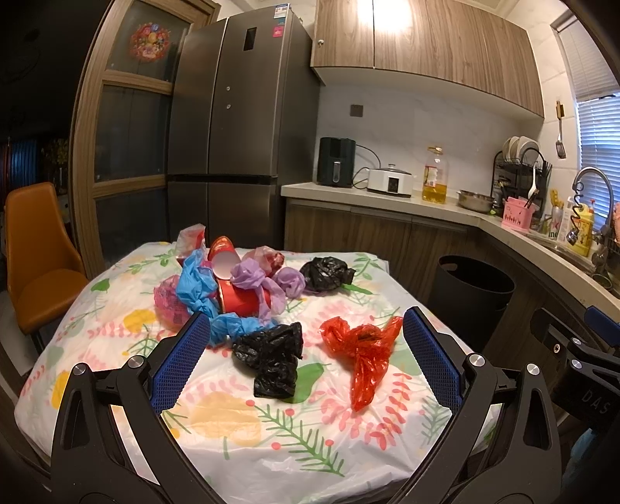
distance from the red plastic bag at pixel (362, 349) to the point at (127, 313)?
38.1 centimetres.
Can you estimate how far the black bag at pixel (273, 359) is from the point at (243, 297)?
12.9 centimetres.
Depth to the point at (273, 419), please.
20.5 centimetres.
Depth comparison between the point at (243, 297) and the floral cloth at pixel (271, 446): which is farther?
The point at (243, 297).
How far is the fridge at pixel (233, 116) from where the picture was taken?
94.5 centimetres.
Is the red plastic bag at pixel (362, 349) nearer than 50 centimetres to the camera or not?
Yes.
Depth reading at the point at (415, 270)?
105.9 centimetres.
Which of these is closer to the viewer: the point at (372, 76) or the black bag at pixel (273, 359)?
The black bag at pixel (273, 359).
